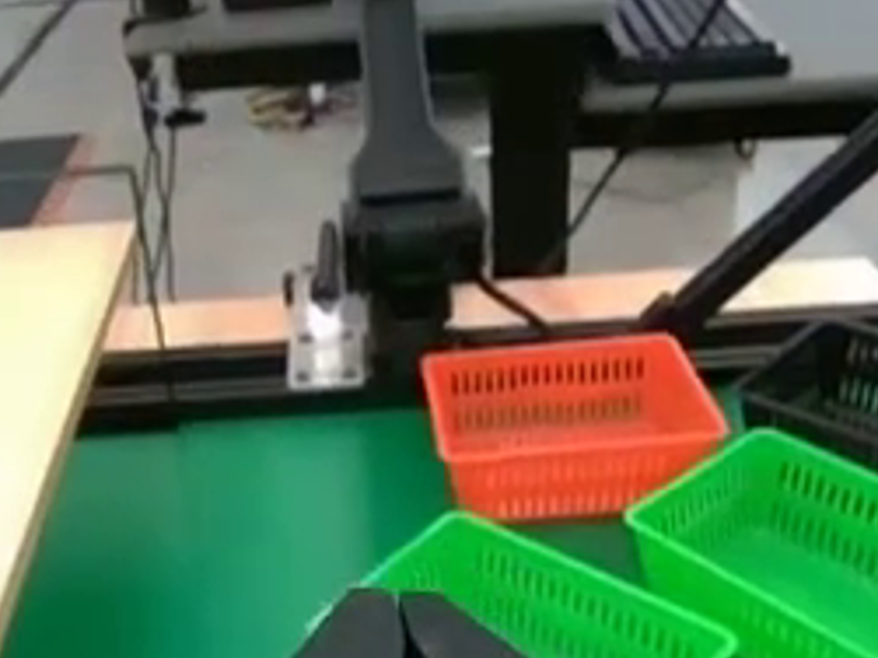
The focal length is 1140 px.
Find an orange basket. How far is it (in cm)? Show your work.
Pixel: (592, 463)
Endpoints: (440, 441), (722, 417)
Apparent size = √((722 - 440)² + (441 - 417)²) = 283 px
Actual size ≈ 16.7 cm
Depth = focal length × actual size / apparent size = 1140 × 16.7 / 283 = 67.3 cm
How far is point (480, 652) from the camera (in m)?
0.090
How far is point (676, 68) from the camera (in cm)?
102.2
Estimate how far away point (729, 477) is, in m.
0.589
